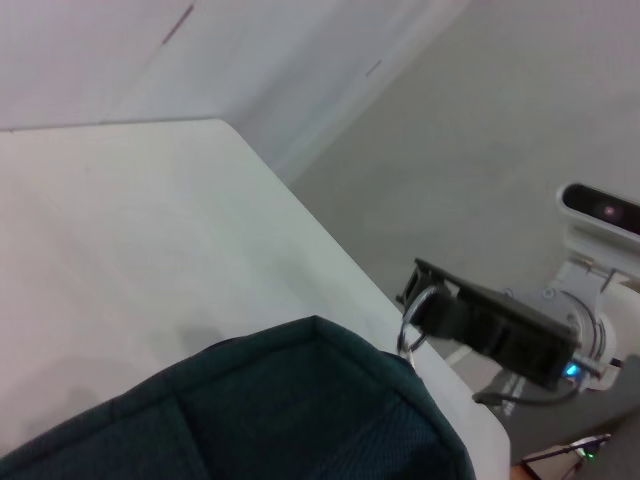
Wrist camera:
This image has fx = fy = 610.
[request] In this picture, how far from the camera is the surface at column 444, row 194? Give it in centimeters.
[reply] 157.1 cm
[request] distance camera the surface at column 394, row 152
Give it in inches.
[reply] 61.2 in
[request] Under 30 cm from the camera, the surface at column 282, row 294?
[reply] no
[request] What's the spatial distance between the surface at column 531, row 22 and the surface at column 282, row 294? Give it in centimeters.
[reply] 108.7 cm
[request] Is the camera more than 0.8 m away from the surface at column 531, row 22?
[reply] yes
